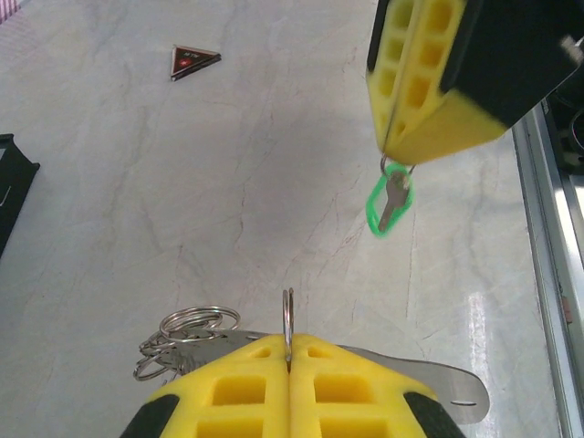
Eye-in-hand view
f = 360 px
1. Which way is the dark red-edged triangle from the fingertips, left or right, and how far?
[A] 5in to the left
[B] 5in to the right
[A] 5in to the left
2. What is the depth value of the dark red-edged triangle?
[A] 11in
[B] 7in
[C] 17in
[C] 17in
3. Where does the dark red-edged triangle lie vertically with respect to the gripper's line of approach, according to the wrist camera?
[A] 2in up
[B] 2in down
[A] 2in up
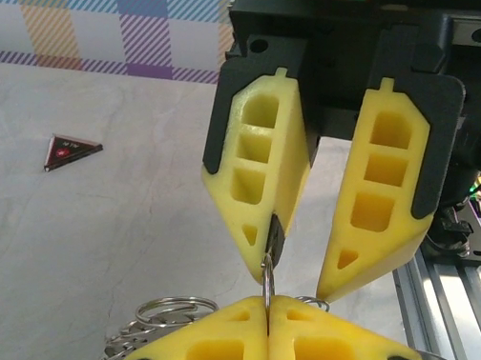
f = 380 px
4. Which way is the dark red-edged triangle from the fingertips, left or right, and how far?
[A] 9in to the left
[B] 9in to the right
[A] 9in to the left
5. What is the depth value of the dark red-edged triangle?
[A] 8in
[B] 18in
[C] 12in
[B] 18in
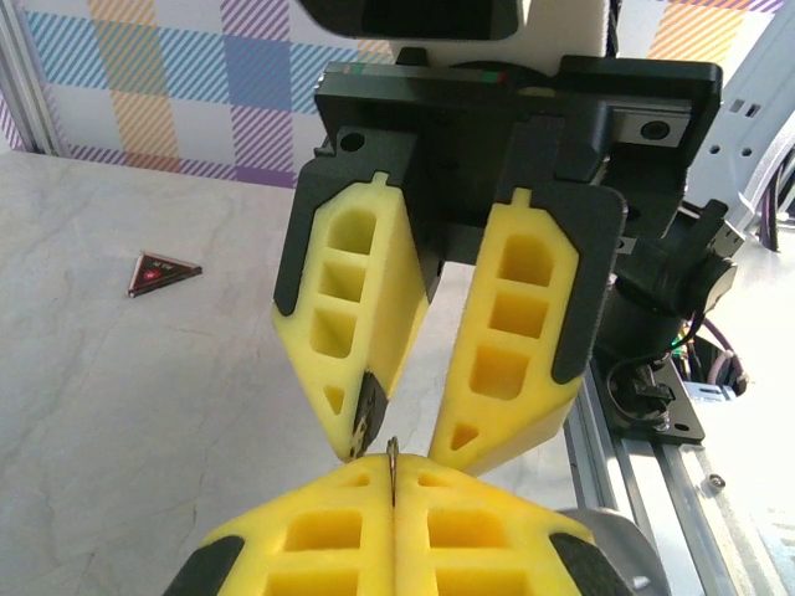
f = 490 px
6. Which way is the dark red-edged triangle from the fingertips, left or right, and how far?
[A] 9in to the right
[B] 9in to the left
[B] 9in to the left
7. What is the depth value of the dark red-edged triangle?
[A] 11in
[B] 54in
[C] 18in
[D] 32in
[C] 18in
